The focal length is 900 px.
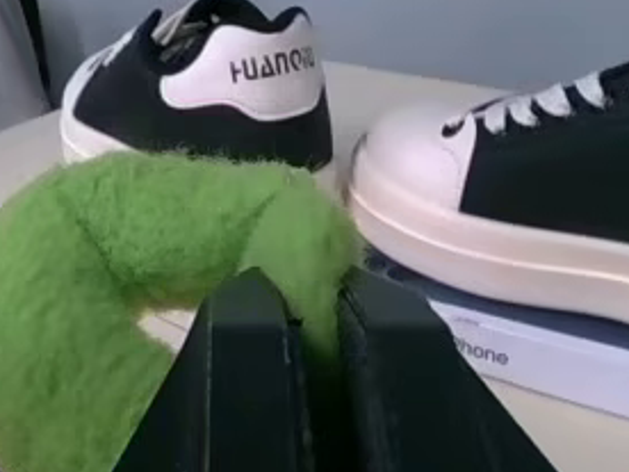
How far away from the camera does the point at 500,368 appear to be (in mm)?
380

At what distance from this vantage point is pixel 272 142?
410 mm

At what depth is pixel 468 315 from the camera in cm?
38.6

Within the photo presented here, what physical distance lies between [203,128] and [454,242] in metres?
0.125

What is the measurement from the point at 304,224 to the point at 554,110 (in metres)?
0.276

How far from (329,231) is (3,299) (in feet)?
0.123

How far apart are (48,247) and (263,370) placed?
0.041 meters

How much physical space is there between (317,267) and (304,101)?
32.1 cm

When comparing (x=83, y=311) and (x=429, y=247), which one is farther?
(x=429, y=247)

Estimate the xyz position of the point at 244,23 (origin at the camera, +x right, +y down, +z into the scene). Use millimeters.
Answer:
(-32, -98, 416)

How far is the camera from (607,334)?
1.199 ft

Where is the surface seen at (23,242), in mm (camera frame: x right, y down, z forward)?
(-34, 1, 103)

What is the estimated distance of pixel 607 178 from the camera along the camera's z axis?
1.127 feet

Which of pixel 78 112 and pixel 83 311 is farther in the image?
pixel 78 112

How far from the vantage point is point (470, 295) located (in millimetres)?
396

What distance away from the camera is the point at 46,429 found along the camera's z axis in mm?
95

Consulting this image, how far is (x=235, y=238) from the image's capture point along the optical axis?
0.343 feet

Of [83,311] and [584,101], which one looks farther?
[584,101]

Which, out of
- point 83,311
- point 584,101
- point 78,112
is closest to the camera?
point 83,311

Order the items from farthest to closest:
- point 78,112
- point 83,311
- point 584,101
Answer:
1. point 78,112
2. point 584,101
3. point 83,311

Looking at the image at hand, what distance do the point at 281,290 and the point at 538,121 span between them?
0.933 ft

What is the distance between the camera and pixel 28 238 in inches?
4.08

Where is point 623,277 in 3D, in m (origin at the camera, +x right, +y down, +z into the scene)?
(0.116, 0.015, 0.353)
